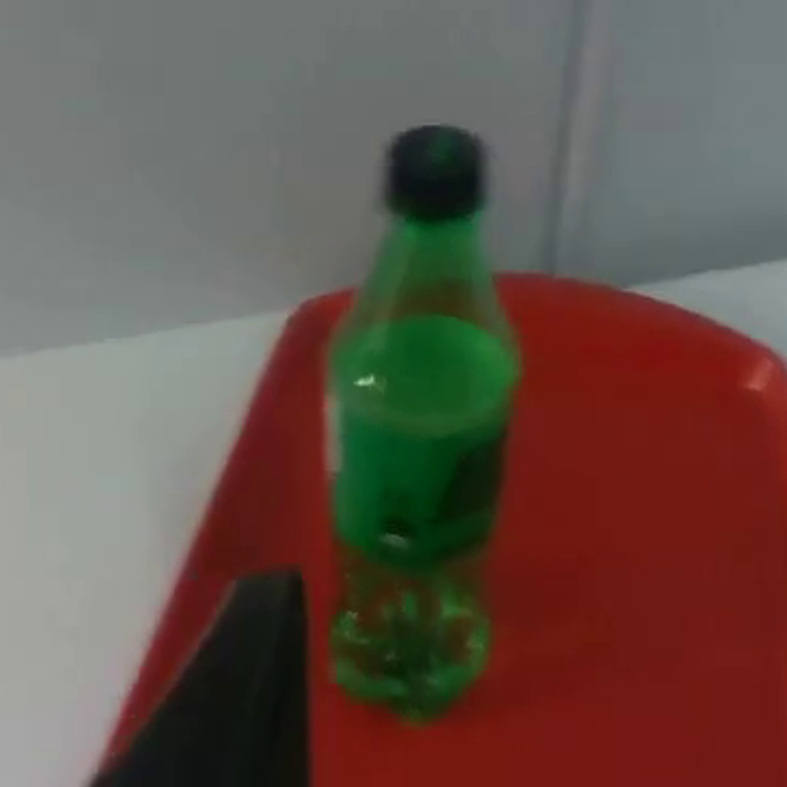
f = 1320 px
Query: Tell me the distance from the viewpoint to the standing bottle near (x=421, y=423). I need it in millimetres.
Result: I'd say 409 mm.
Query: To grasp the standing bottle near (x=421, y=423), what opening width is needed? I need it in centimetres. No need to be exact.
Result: Just about 6 cm.
